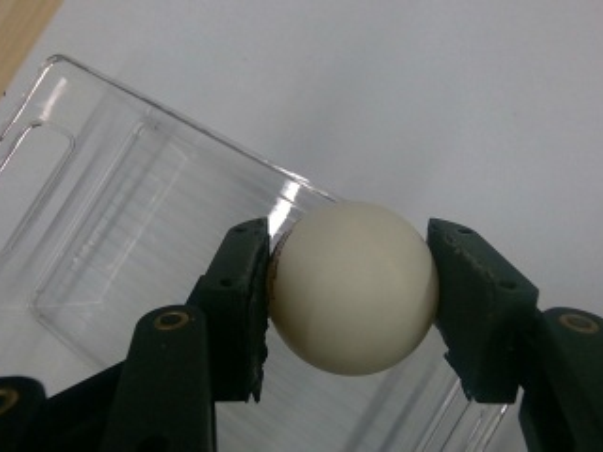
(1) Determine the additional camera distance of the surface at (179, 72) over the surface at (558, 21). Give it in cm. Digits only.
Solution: 5.7
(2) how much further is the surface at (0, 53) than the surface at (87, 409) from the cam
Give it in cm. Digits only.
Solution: 29.2
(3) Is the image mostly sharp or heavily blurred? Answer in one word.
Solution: Sharp
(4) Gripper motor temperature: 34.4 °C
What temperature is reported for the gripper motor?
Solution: 34.4 °C
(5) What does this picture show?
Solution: A black robotic gripper holds a cream-white ball above a clear plastic tray on a pale surface.
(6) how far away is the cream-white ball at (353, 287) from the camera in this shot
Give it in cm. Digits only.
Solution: 8.3
